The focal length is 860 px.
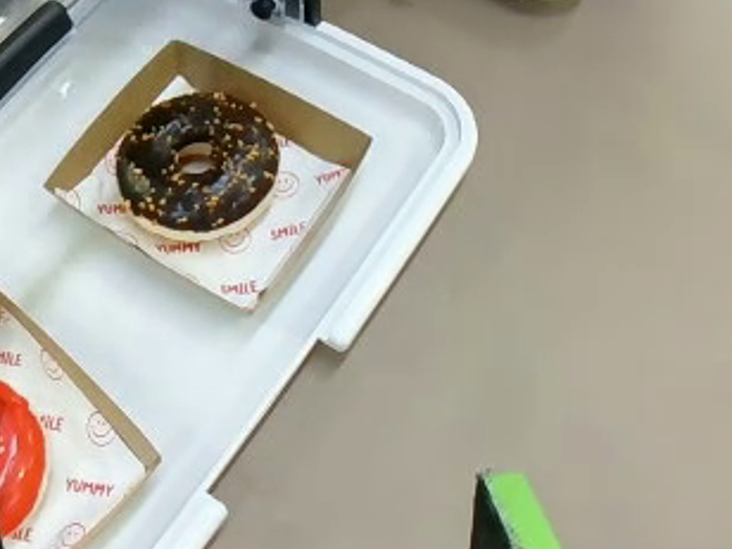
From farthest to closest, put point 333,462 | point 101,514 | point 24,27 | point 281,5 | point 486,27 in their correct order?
point 486,27, point 281,5, point 333,462, point 101,514, point 24,27

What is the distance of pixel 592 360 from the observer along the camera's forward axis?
0.48m

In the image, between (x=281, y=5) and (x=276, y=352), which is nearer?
(x=276, y=352)

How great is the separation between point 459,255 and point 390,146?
7.9 cm

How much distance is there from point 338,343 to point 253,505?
9.4 centimetres

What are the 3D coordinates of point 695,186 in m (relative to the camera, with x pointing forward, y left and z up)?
(0.539, -0.218, 0.055)

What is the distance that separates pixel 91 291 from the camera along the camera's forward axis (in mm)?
461

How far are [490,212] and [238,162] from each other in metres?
0.15

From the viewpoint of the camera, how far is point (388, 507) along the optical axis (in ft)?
1.43

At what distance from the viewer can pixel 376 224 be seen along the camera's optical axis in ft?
1.62

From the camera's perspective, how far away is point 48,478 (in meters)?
0.41

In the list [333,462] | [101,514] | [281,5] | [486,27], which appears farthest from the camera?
[486,27]

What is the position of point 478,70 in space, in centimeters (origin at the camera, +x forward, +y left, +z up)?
(55.9, -7.7, 13.4)

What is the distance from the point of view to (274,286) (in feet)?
1.54

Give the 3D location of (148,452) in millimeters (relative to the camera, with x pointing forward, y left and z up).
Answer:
(409, 105, -89)

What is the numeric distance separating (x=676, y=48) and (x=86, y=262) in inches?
17.07

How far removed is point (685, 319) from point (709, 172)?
0.362ft

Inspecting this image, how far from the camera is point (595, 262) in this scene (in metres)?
0.51

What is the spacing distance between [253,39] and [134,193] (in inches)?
5.78

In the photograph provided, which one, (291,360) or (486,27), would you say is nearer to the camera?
(291,360)

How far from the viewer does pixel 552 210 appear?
52.0 centimetres

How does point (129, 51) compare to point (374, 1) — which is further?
point (374, 1)

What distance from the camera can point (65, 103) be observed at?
1.678ft
